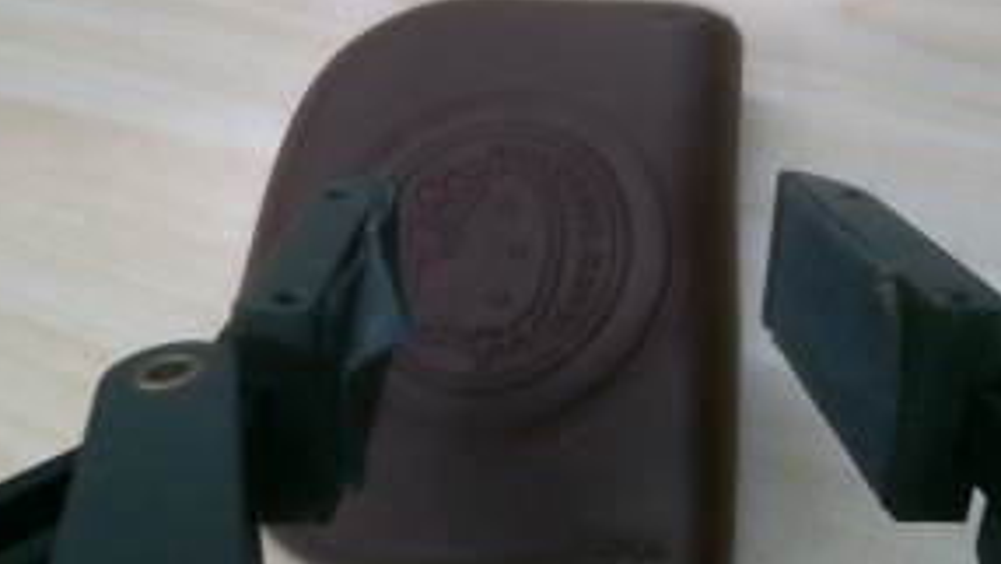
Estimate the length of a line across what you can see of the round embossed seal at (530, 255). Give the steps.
True size ≈ 5.6 cm
Opposite edges: (528, 103), (533, 422)
Size in pixels = √((533 − 528)² + (422 − 103)²) = 319 px
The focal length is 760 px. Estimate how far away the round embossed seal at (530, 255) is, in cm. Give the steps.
Distance from the camera = focal length × true size / size in pixels = 760 × 5.6 / 319 = 13.3 cm
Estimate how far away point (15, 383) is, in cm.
17.6
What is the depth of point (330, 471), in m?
0.072
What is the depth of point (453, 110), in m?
0.143
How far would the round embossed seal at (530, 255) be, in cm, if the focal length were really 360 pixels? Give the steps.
Distance from the camera = focal length × true size / size in pixels = 360 × 5.6 / 319 = 6.3 cm
